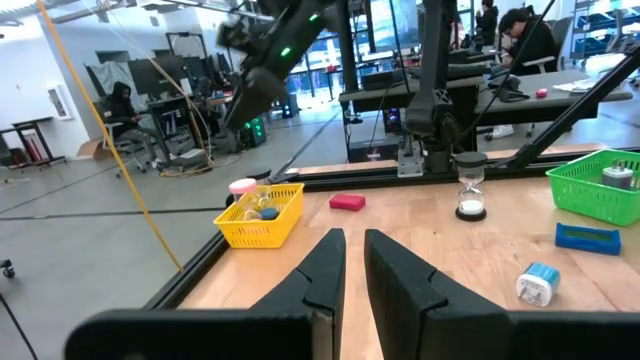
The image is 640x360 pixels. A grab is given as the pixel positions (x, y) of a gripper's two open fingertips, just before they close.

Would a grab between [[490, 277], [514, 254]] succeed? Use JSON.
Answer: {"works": false, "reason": "misses"}

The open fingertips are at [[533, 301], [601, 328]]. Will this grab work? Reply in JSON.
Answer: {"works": false, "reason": "finger_hits_object"}

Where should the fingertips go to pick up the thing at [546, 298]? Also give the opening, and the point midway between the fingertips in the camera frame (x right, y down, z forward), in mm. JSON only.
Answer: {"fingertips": [[509, 281], [570, 302]], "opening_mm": 55, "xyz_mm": [225, 113, 335]}

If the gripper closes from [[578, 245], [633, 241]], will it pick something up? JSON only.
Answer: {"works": false, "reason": "finger_hits_object"}

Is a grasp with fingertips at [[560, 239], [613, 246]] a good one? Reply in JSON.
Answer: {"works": false, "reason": "too_narrow"}

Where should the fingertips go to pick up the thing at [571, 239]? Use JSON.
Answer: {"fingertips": [[552, 229], [569, 251]]}

